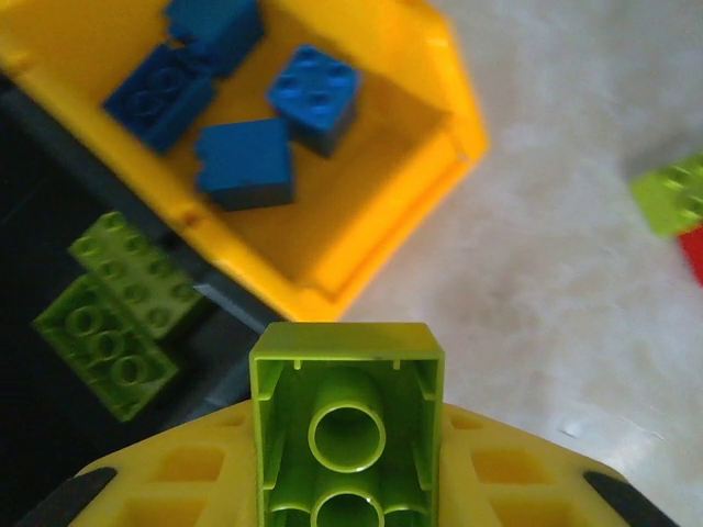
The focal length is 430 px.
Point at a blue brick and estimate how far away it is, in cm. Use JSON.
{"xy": [313, 93], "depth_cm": 19.1}
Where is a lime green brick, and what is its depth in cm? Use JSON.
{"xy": [145, 282], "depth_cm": 19.9}
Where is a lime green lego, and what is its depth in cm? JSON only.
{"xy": [347, 394], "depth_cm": 7.6}
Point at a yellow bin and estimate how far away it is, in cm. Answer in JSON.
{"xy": [391, 175], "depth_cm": 18.6}
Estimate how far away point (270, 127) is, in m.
0.198
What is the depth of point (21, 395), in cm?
20.8
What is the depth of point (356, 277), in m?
0.186
